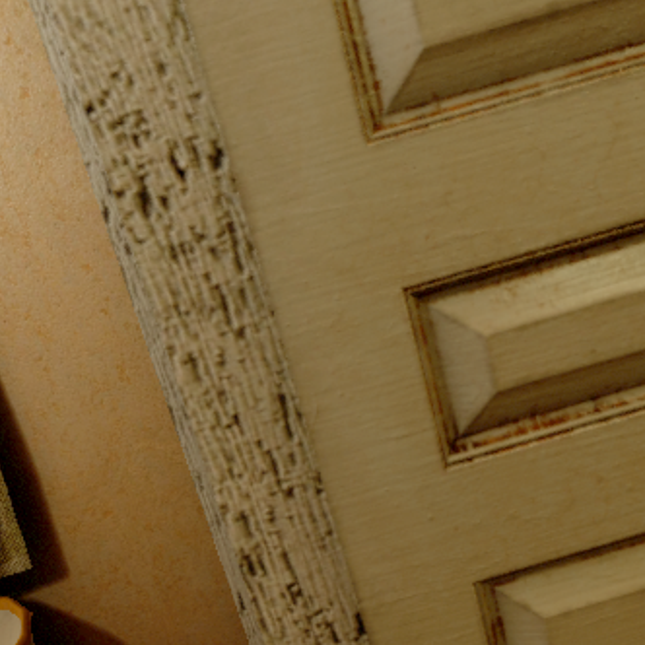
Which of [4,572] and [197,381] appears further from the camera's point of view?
[4,572]

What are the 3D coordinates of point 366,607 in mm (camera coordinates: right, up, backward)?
(52, -343, -717)

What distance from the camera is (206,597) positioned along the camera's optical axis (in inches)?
63.1

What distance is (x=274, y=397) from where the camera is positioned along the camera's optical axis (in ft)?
2.32

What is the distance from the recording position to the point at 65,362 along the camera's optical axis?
4.90ft

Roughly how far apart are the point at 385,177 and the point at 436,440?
0.96ft

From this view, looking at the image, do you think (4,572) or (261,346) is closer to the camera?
(261,346)

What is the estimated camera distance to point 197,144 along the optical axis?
2.19 ft

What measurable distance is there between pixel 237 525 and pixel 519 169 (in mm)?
507

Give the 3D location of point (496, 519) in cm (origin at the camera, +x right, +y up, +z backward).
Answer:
(20, -24, -72)

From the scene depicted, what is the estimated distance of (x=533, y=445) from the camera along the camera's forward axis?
28.1 inches

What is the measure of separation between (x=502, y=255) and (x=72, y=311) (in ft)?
3.69

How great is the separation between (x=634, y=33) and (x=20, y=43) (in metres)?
1.26

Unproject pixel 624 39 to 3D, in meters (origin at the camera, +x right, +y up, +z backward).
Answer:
(0.31, 0.29, -0.68)

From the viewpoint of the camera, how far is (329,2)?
25.0 inches

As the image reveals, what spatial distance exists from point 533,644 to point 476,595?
0.11 meters

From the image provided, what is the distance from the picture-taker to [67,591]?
156 centimetres

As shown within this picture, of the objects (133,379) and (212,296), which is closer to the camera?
(212,296)

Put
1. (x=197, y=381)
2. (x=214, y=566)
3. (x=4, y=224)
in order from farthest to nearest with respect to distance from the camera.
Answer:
(x=214, y=566), (x=4, y=224), (x=197, y=381)

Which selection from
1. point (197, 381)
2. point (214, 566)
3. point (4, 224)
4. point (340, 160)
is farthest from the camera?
point (214, 566)

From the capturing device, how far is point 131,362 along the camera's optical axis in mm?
1508

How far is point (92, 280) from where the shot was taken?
4.85 feet

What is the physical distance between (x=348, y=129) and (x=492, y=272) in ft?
0.72
